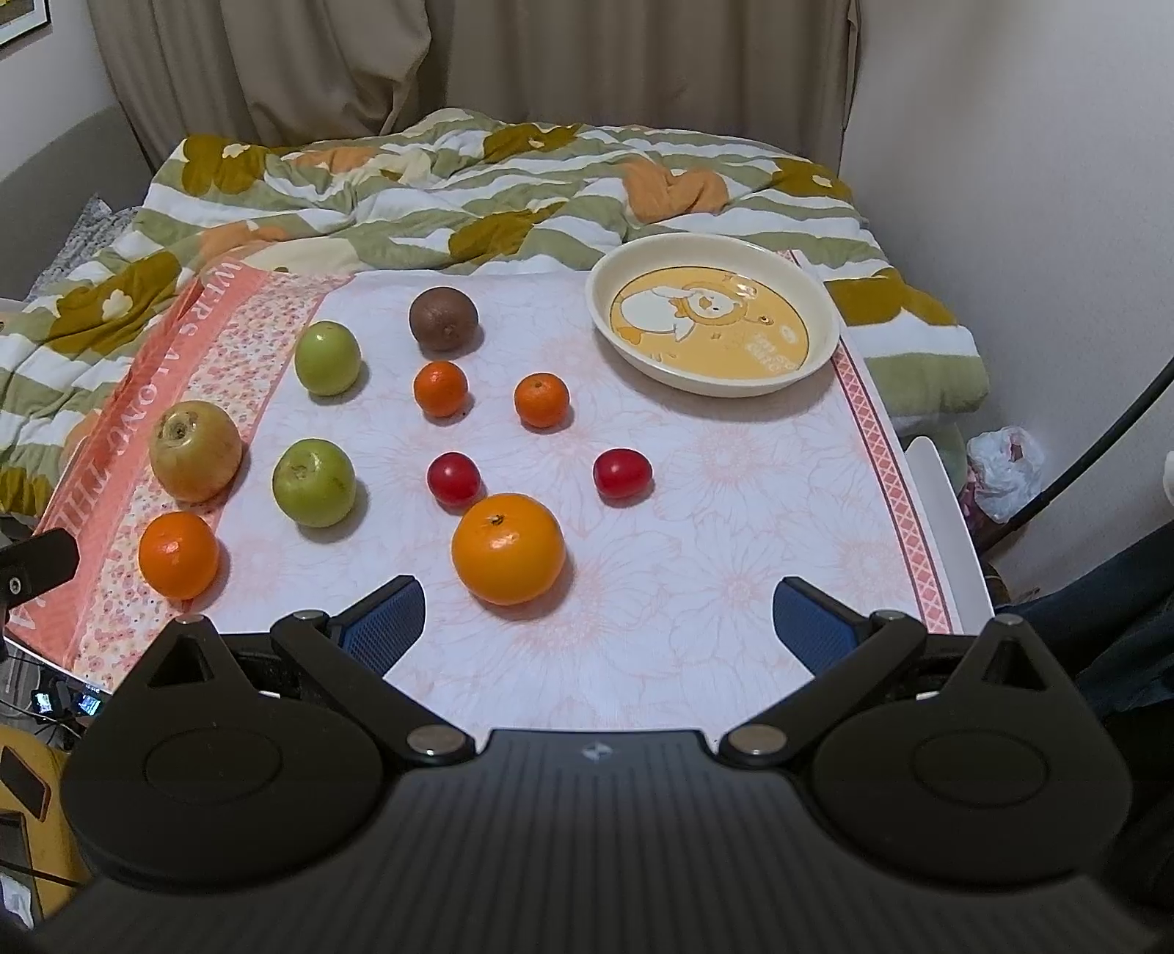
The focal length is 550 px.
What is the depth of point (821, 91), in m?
1.14
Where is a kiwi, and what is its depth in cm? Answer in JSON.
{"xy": [442, 316], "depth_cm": 38.9}
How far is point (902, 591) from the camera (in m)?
0.28
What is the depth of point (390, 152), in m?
1.07
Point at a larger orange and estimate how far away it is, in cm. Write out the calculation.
Position in the image: (507, 541)
Opposite edges: (455, 569), (559, 528)
Apparent size = √((559 - 455)² + (569 - 528)²) = 112 px
Physical size ≈ 5.7 cm
Distance = focal length · physical size / apparent size = 550 · 5.7 / 112 = 28.0 cm
